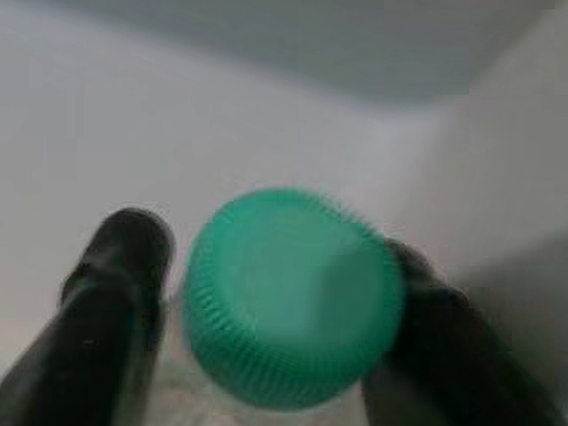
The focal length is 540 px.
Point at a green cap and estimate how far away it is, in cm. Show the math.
Pixel: (293, 297)
Edges: (199, 235), (371, 364)
Apparent span = √((371 - 199)² + (364 - 235)²) = 215 px
Real span ≈ 3.1 cm
Depth = focal length · real span / apparent span = 540 · 3.1 / 215 = 7.8 cm
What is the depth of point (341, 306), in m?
0.075
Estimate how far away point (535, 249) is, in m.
0.081
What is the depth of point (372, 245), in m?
0.077
